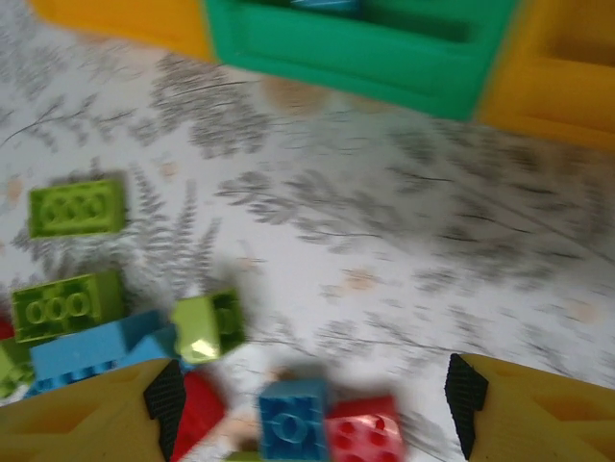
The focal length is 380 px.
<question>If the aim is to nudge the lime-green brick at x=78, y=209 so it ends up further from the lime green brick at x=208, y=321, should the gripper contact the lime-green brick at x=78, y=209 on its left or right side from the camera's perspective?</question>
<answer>Right</answer>
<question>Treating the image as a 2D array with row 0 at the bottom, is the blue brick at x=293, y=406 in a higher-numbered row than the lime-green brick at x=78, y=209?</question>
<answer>No</answer>
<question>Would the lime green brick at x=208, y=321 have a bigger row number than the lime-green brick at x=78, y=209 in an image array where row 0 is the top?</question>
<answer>Yes</answer>
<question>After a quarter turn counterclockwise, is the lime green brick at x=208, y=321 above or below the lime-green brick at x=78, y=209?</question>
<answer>Above</answer>
